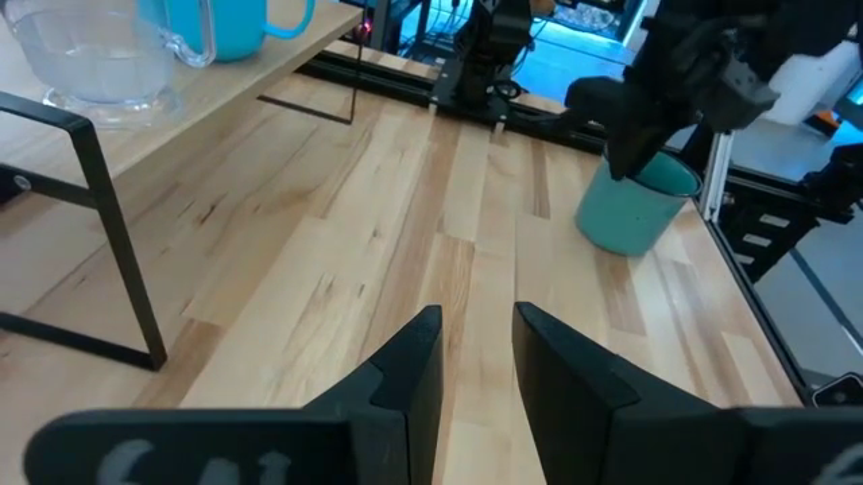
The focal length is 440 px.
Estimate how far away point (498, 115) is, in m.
0.668
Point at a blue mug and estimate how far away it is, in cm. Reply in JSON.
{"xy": [240, 27], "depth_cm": 30.3}
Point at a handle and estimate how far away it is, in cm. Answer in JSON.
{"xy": [274, 31], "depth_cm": 32.4}
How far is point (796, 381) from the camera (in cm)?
41.2
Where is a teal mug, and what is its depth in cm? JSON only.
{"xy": [630, 208], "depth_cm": 46.1}
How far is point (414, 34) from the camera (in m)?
2.792
